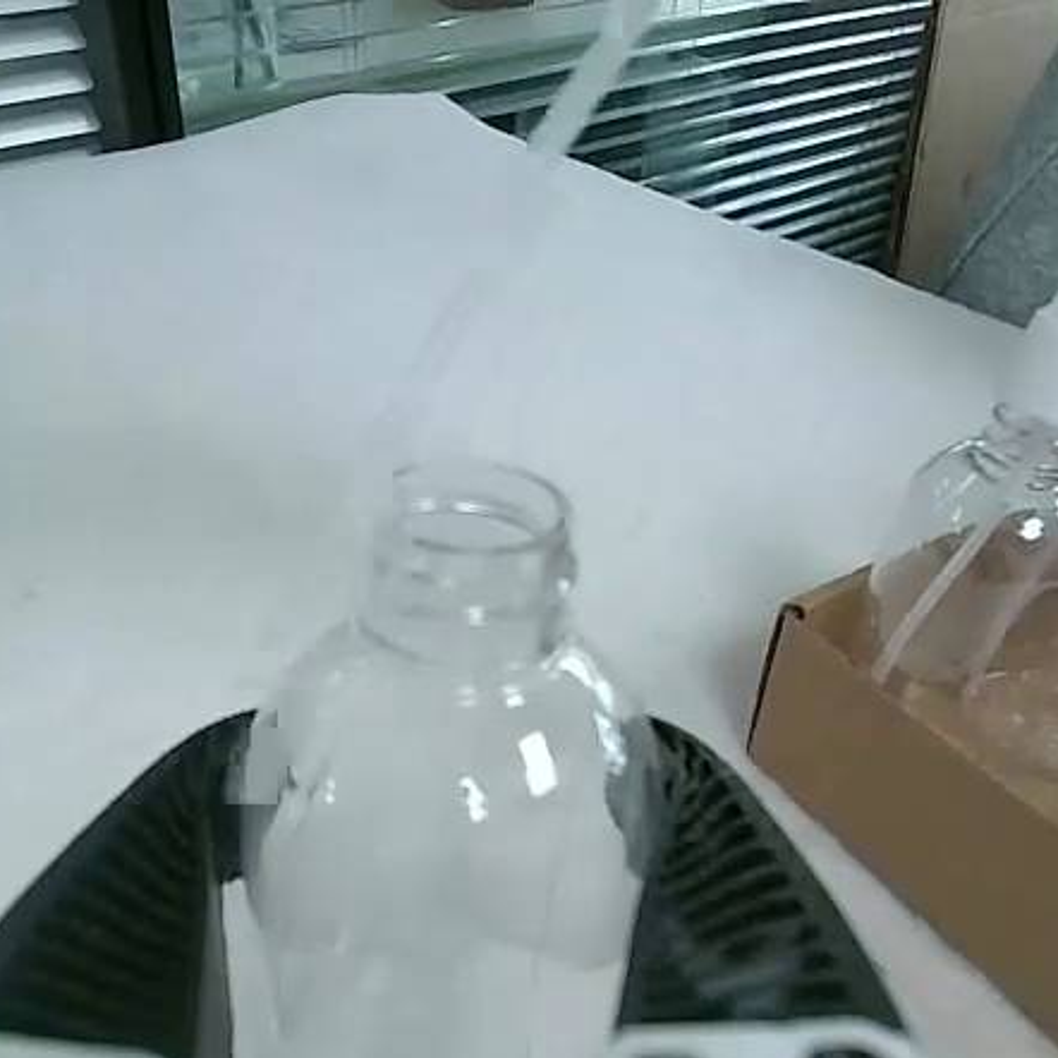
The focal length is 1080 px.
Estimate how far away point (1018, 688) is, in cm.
29.1
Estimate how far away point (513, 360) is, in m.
0.459
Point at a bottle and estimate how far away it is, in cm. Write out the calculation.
Location: (448, 767)
Edges: (247, 806), (659, 806)
Size in pixels = 659 - 247 = 412 px
Real size: about 4.5 cm
Distance = focal length * real size / size in pixels = 1080 * 4.5 / 412 = 11.8 cm
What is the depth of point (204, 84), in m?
0.713
